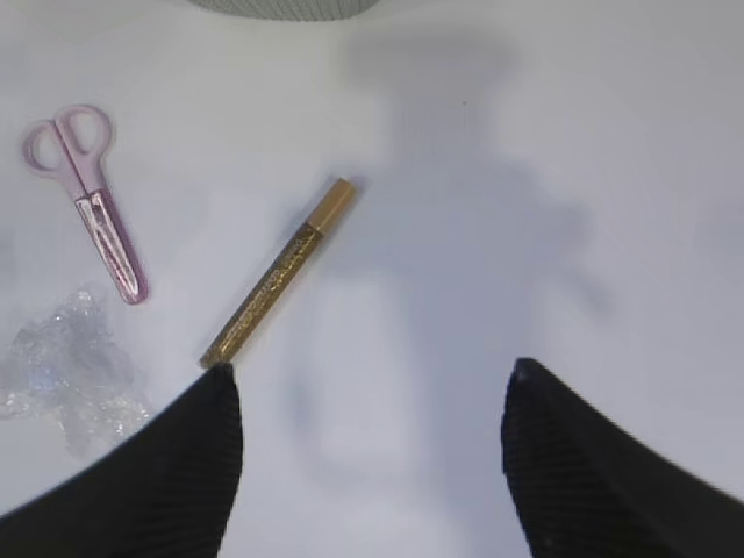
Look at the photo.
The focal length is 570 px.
Prompt: tcp to the pink scissors along the approach axis, how far
Reply in plain English.
Response: Around 8.9 inches forward.

Prompt: How far to the side of the end effector does the pink scissors lie? Reply in plain English.
Response: Around 6.4 inches to the left.

